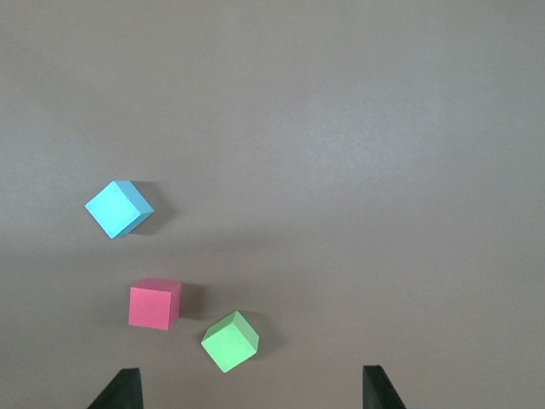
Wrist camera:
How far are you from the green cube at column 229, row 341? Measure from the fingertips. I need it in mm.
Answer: 406
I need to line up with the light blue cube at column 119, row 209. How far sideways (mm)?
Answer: left: 211
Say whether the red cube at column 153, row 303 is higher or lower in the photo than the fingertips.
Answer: higher
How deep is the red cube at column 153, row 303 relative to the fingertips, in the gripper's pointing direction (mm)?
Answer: 385
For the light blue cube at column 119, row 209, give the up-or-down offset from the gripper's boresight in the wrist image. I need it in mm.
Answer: up: 53
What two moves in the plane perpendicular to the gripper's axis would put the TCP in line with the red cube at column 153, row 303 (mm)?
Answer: left: 169; down: 87
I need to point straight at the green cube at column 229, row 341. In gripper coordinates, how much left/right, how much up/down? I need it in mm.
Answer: left: 57; down: 142
